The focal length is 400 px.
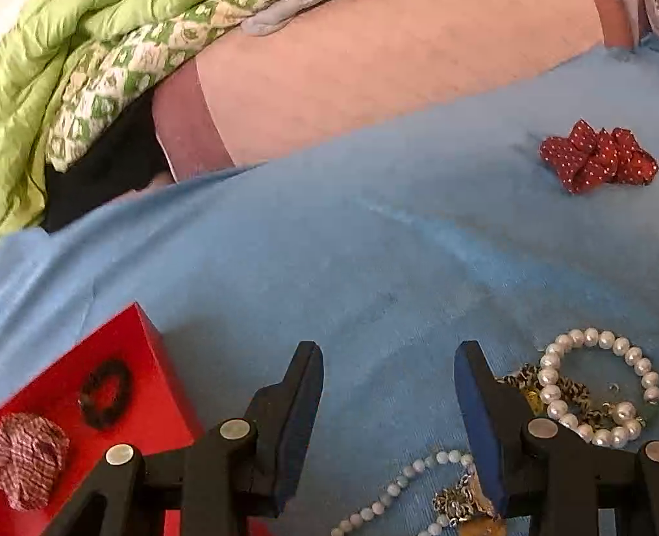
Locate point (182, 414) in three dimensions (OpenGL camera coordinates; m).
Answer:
(-0.079, -0.077, -0.192)

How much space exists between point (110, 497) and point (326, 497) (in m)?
0.13

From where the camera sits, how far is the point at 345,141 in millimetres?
469

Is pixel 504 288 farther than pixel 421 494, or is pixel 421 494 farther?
pixel 504 288

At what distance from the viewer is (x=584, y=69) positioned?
1.447 ft

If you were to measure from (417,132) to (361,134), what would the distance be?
7.5 centimetres

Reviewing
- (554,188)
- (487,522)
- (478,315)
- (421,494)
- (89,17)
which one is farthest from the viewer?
(89,17)

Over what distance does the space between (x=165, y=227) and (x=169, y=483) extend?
0.40m

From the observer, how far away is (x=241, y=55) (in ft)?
1.54

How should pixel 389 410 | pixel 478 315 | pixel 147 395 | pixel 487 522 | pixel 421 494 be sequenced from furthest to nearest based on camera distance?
1. pixel 147 395
2. pixel 478 315
3. pixel 389 410
4. pixel 421 494
5. pixel 487 522

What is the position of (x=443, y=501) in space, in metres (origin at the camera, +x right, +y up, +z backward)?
(0.046, -0.103, -0.148)

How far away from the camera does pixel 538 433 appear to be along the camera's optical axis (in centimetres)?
7.0

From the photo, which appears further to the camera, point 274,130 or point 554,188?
point 274,130

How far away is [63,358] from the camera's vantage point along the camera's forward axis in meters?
0.26

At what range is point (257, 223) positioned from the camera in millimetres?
378

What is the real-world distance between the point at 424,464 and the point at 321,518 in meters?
0.06

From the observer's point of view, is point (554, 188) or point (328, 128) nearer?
point (554, 188)

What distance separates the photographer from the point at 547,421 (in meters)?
0.07

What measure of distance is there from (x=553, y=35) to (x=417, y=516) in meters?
0.64

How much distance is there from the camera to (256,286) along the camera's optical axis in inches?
12.05

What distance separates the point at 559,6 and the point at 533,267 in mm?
511

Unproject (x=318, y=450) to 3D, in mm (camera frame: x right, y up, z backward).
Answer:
(-8, -93, -189)

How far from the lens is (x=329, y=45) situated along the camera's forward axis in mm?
466
